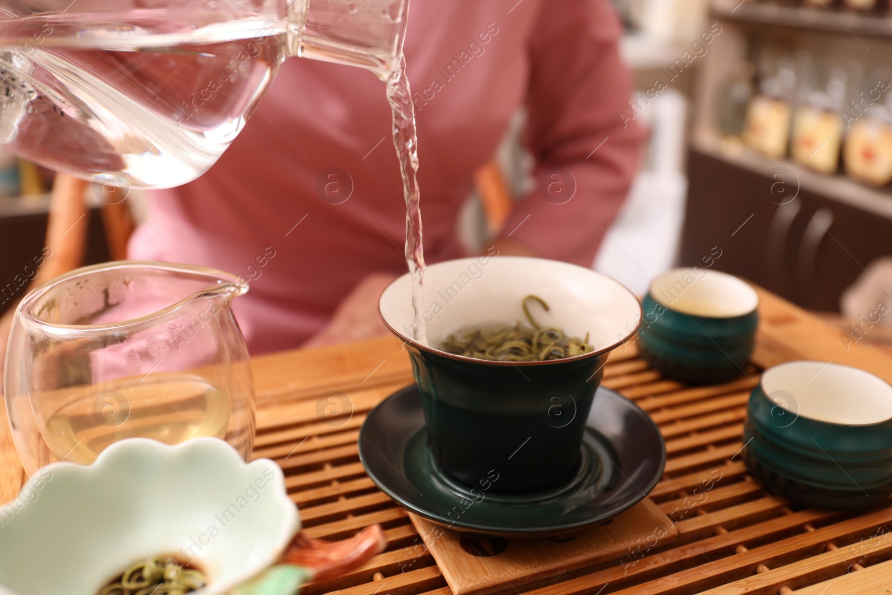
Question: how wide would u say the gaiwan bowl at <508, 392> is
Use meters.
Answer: 0.087

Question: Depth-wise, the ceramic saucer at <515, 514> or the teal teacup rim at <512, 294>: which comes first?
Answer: ceramic saucer

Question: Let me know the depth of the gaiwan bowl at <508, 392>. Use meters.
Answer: 0.387

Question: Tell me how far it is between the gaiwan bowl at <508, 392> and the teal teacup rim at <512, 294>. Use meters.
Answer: 0.080

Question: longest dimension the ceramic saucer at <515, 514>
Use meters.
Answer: 0.116

